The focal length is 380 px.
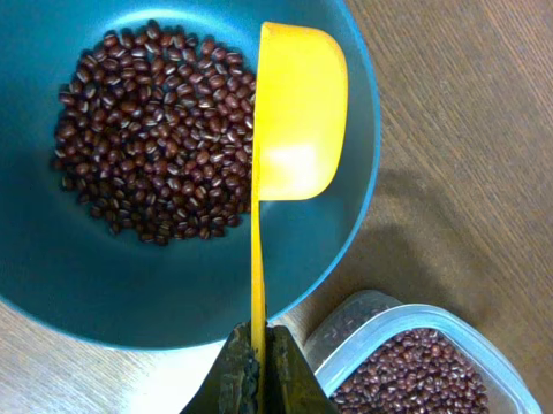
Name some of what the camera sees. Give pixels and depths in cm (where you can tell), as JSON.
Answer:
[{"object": "clear tub", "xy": [355, 328]}, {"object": "yellow scoop", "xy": [297, 109], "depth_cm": 12.1}]

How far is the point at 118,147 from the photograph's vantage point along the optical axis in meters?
0.19

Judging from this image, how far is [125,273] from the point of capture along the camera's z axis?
18.7cm

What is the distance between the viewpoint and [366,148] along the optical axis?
0.15m

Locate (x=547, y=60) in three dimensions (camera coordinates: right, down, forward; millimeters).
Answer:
(192, -104, 268)

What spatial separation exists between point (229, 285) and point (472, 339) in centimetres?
14.7

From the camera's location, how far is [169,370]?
270 mm

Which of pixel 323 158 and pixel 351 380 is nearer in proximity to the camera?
pixel 323 158

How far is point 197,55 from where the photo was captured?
0.616ft

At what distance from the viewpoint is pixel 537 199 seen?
29.3cm

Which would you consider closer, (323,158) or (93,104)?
(323,158)

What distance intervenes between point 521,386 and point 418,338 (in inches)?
2.64

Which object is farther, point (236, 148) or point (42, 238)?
point (236, 148)

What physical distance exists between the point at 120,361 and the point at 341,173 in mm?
210

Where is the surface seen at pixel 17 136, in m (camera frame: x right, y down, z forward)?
(-0.117, -0.032, 0.165)

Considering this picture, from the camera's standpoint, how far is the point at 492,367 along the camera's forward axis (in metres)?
0.23

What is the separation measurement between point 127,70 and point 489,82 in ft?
0.78

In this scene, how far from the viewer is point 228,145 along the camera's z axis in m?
0.20
